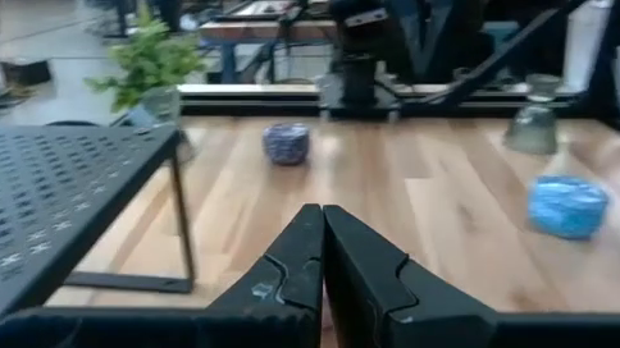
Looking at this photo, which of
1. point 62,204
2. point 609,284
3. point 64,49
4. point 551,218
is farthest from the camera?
point 64,49

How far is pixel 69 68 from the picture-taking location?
12.801ft

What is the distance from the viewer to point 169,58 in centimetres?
58.6

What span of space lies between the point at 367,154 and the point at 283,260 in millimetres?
506

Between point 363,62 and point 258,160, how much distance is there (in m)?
0.24

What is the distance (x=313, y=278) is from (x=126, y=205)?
0.581 feet

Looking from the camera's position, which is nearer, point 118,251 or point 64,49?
point 118,251

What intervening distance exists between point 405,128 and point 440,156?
0.10 m

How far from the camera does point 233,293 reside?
6.4 centimetres

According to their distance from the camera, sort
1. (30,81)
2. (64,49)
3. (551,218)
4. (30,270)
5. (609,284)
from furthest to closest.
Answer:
1. (64,49)
2. (30,81)
3. (551,218)
4. (609,284)
5. (30,270)

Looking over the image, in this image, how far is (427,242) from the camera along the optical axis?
0.40 m

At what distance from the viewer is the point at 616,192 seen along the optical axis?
1.572ft

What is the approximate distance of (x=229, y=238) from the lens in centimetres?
40.3

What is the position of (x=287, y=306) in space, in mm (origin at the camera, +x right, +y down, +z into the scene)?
(-3, 19, 60)

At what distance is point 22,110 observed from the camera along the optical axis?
3106 mm

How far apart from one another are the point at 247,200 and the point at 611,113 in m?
0.58

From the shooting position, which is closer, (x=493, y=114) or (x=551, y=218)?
(x=551, y=218)

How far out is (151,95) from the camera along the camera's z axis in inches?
23.11

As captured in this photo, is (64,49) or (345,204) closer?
(345,204)

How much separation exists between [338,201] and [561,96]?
0.48 meters

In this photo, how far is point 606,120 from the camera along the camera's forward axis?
2.175ft

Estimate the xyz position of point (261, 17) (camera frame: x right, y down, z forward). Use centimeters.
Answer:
(-20.3, -65.8, 170.9)

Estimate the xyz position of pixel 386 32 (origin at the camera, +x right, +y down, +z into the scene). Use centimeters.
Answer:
(7.4, -14.0, 40.9)
